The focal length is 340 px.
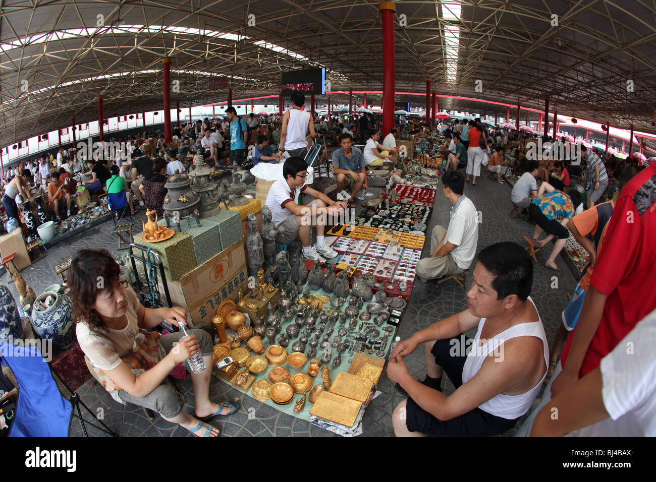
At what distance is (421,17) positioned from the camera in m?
12.8

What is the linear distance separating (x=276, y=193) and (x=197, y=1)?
1070cm

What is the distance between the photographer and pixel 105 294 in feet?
6.05

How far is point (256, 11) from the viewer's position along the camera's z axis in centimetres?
1238

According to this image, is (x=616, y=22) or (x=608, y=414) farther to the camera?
(x=616, y=22)

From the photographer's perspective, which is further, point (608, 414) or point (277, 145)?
point (277, 145)

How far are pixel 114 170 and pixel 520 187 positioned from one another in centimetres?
890

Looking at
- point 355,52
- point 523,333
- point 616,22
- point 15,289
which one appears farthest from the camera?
point 355,52

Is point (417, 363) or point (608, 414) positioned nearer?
point (608, 414)

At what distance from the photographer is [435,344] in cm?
229

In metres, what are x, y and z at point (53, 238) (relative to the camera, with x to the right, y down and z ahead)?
(-4.61, -0.05, 5.75)

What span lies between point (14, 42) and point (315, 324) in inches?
509

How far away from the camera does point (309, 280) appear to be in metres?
3.90

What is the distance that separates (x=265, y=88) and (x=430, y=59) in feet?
57.7

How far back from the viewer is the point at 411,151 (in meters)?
10.6

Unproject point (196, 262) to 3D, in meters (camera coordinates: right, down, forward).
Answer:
(-1.15, 0.19, 3.00)

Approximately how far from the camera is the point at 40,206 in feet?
22.6

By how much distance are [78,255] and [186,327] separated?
99cm

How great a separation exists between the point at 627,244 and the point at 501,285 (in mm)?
515

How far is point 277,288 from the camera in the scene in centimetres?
364

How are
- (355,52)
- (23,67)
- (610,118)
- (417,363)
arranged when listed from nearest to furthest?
(417,363) < (23,67) < (355,52) < (610,118)

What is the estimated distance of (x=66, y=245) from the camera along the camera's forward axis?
18.2 feet

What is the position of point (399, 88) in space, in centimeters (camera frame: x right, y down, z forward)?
(712, -1516, 3412)
